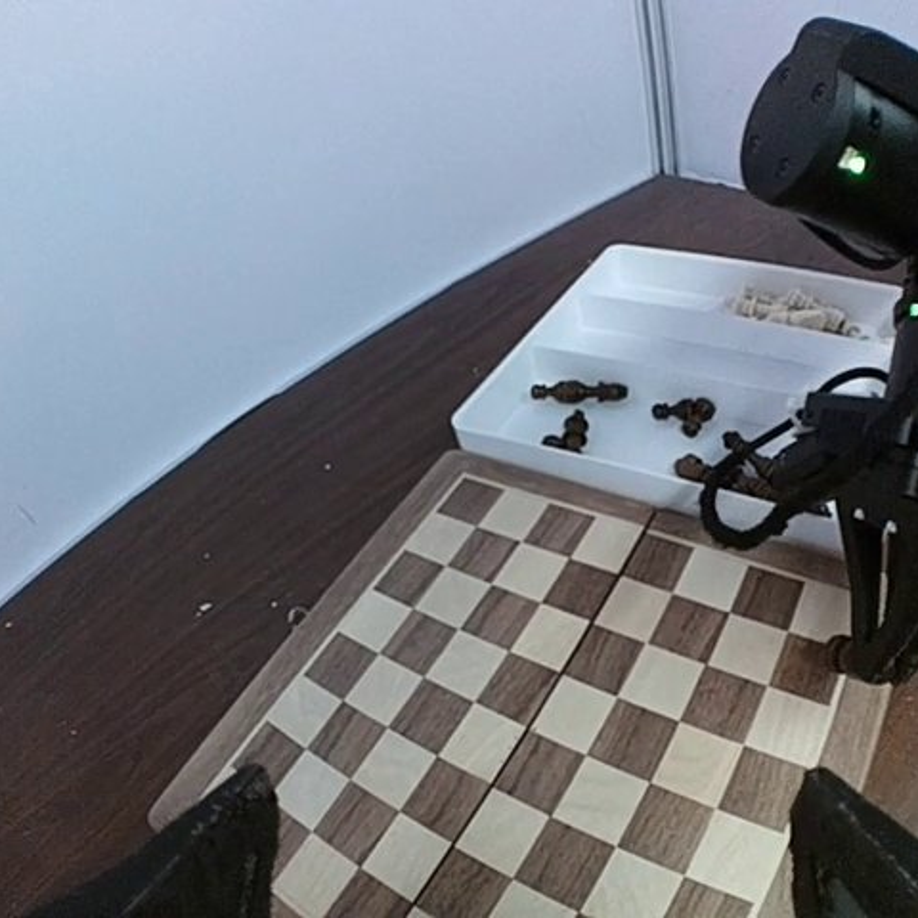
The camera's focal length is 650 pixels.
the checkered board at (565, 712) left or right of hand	right
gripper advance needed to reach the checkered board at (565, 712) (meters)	0.142
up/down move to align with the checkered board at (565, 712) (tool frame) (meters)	down: 0.119
